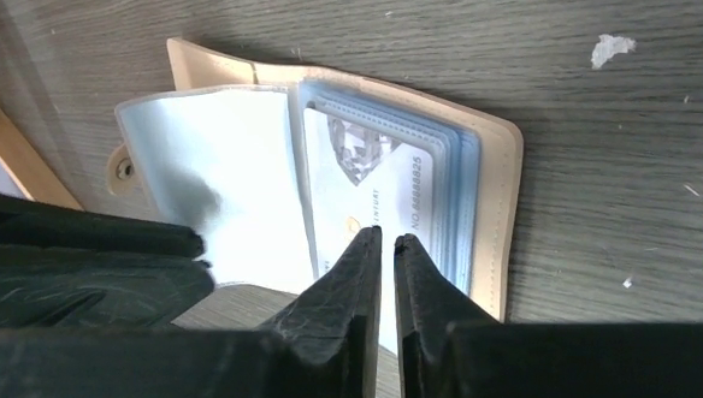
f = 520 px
Of the point at [628, 100] and the point at [244, 73], the more remote from the camera is the point at [244, 73].
The z-distance from the camera to the point at [424, 321] is 0.081 m.
Seen from the camera, of the point at [169, 150] and the point at [491, 23] the further one is the point at [169, 150].
